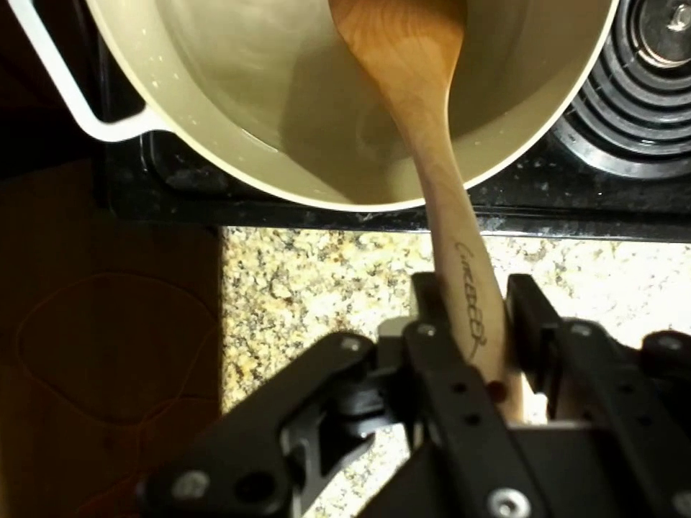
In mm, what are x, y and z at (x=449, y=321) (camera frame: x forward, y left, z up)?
(139, -28, -17)

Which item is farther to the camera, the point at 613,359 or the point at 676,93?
the point at 676,93

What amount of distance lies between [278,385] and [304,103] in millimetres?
266

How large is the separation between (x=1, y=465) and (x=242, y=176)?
1.532 m

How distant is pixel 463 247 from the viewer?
162 millimetres

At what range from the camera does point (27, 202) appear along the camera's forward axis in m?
1.244

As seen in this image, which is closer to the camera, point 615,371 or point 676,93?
point 615,371

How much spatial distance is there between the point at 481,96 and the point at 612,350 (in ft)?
0.803

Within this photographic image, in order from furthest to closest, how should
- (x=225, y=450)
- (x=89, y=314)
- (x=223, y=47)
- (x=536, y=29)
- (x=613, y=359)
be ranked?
(x=89, y=314)
(x=223, y=47)
(x=536, y=29)
(x=613, y=359)
(x=225, y=450)

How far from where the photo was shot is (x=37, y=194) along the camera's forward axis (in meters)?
1.242

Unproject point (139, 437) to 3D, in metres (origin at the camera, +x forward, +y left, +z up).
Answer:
(1.421, 0.535, -0.467)

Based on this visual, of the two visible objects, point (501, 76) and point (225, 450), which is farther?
point (501, 76)

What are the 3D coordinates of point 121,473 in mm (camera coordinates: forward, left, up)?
(1446, 593, -572)

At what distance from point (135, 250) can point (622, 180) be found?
1143mm

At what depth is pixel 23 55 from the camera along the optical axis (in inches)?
44.27

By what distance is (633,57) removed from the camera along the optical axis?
0.358 m

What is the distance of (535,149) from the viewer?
38.4 cm

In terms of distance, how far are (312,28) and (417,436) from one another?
29.3cm

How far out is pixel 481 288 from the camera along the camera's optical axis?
15.4 centimetres

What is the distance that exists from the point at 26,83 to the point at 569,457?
52.53 inches

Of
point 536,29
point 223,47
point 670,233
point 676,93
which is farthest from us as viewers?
point 670,233

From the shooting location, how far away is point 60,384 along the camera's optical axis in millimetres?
1365

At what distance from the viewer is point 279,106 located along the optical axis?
1.113ft
